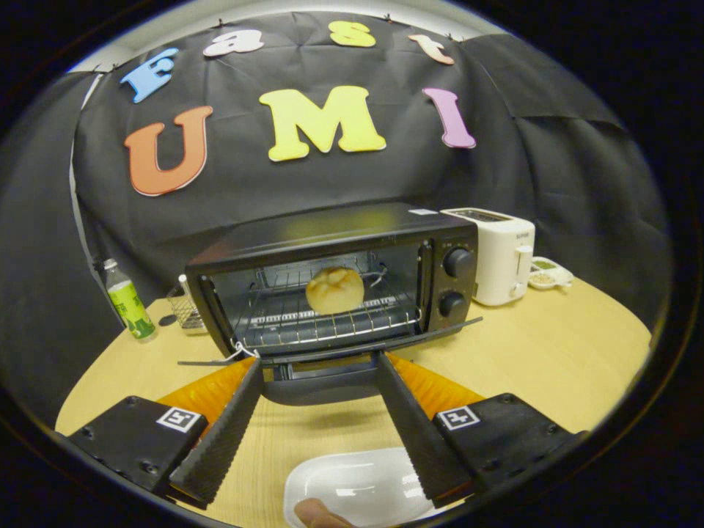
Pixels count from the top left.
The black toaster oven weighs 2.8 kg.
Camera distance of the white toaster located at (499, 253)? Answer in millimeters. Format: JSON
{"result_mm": 328}
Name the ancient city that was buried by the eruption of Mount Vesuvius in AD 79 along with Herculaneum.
Pompeii
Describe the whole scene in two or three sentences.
A black toaster oven with its door open sits on a light wooden table, with a round, pale bread-like item inside. A white toaster stands to its right and a bottle with a green label is to its left, while a gripper's jaws and a white dish are in the foreground. Behind the table, colourful letters spelling "Fast UMI" hang on a black curtain.
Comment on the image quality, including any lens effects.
The image is fairly clear and well lit, with strong fisheye distortion and dark, rounded edges.
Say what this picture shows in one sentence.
It shows a wide-angle view of a gripper in front of an open black toaster oven holding a round, pale bread-like item, on a wooden table.
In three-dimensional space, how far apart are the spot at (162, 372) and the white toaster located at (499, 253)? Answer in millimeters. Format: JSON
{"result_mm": 596}
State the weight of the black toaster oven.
2.8 kg
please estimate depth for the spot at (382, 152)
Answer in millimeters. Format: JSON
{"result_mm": 625}
